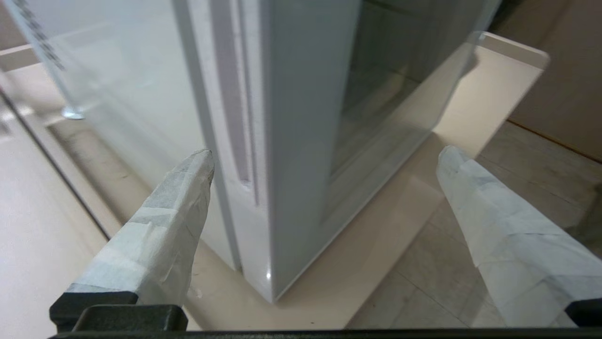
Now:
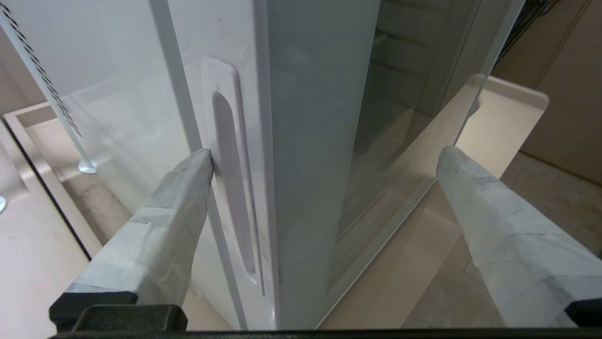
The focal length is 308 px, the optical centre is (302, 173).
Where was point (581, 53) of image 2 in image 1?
[583, 20]
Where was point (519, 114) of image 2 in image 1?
[515, 74]
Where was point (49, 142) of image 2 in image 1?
[30, 87]
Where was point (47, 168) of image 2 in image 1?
[29, 111]
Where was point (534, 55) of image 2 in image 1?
[535, 21]
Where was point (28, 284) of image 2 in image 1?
[16, 222]
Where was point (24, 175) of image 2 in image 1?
[5, 118]
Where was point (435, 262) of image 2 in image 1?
[425, 209]
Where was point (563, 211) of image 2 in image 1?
[550, 181]
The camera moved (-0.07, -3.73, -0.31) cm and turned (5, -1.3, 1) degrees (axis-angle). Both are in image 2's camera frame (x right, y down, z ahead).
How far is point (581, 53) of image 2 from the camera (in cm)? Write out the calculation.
Same point in image 1: (583, 20)
Lens distortion: small
Corrected for the turn = (583, 20) rotated by (-5, 1.3, -1) degrees = (582, 45)
Disparity in y = 45 - 53 = -8 px, too small to triangulate
Depth: about 133.1 cm
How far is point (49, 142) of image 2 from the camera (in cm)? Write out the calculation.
Same point in image 1: (30, 87)
Lens distortion: small
Corrected for the turn = (30, 87) rotated by (-5, 1.3, -1) degrees = (46, 121)
Disparity in y = 121 - 142 = -21 px
Pixels from centre = 121 - 173 = -52 px
Depth = (focal length * move down - pixels from centre * move ahead) / disparity = (308 * (-3.73) - (-52) * (-0.31)) / (-21) = (-1148.84 - 16.12) / (-21) = -1164.96 / (-21) = 55.5 cm
